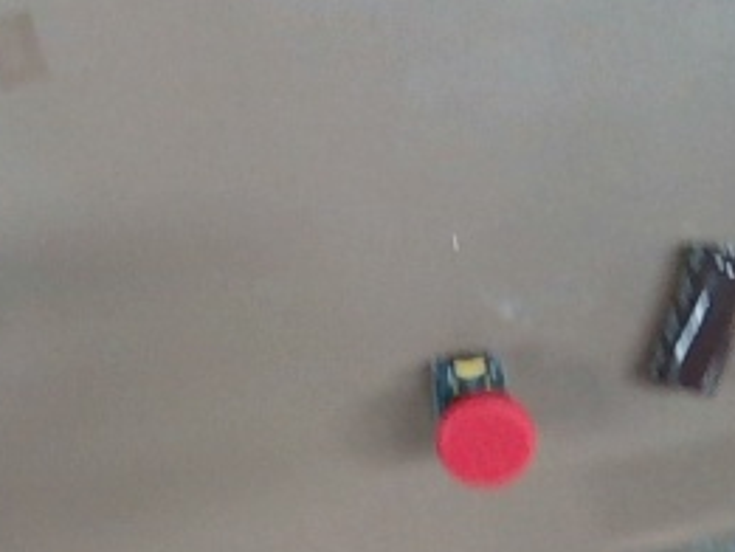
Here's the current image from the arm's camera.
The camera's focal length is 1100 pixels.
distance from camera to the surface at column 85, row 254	19in
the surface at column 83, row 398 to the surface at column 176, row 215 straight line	4in
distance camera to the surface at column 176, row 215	19in
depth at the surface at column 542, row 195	20in
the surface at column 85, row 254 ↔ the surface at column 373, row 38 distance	6in
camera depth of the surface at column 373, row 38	19in
